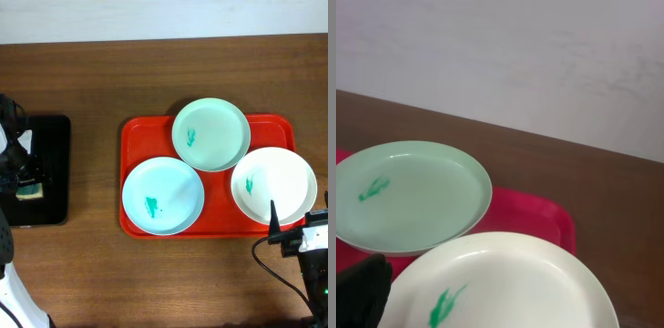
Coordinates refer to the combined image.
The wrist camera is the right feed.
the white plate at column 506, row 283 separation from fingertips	202 millimeters
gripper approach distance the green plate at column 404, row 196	240 millimeters
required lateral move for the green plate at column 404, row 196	Left
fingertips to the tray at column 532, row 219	289 millimeters
